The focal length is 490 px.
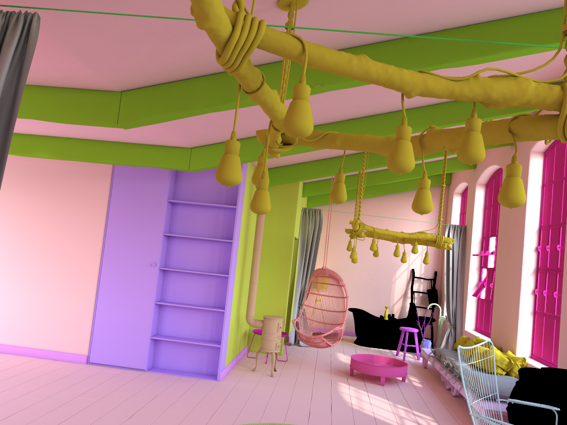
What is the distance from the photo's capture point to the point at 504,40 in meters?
3.72

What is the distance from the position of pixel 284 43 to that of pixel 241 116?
355 cm

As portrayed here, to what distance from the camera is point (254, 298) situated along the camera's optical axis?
7324 millimetres

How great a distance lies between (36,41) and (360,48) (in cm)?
238

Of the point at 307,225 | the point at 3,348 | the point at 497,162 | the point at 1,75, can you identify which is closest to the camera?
the point at 1,75

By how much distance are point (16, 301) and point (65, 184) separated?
1.77 m

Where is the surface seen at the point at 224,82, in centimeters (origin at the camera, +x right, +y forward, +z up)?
(-47, 390, 108)

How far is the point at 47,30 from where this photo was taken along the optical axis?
9.62 feet

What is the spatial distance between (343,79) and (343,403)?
4.11 metres

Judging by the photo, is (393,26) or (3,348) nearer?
(393,26)

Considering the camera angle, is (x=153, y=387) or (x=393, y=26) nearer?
(x=393, y=26)

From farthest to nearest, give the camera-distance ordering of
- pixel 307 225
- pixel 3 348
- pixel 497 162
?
pixel 307 225 > pixel 497 162 > pixel 3 348

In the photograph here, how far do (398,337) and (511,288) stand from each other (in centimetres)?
365

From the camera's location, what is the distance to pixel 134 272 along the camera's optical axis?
6.72 meters

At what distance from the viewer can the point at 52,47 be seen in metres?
3.17

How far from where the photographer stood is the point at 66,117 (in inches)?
158

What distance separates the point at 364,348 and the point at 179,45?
8264 mm

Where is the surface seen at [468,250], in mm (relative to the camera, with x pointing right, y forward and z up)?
(3617, 9619, -643)

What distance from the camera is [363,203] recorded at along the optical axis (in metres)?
12.0

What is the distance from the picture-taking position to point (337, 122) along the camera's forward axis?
19.2ft

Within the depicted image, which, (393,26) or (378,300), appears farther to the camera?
(378,300)

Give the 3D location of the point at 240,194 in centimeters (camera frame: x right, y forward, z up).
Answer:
(-59, 674, 33)

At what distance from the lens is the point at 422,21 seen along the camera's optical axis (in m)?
3.58
